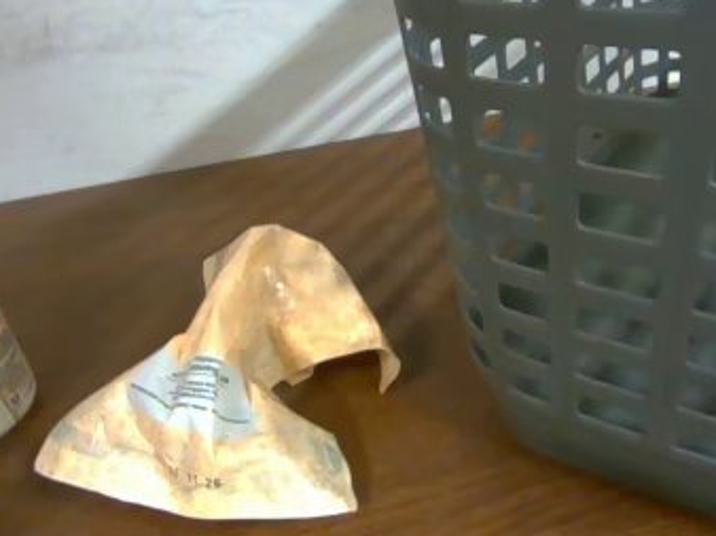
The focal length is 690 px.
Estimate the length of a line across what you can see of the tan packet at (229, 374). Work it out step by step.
Physical span ≈ 13.6 cm
Opposite edges: (186, 514), (276, 226)
Span in the image = √((276 - 186)² + (514 - 226)²) = 302 px
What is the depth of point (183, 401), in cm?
28.3
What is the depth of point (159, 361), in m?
0.301
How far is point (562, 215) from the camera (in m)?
0.214
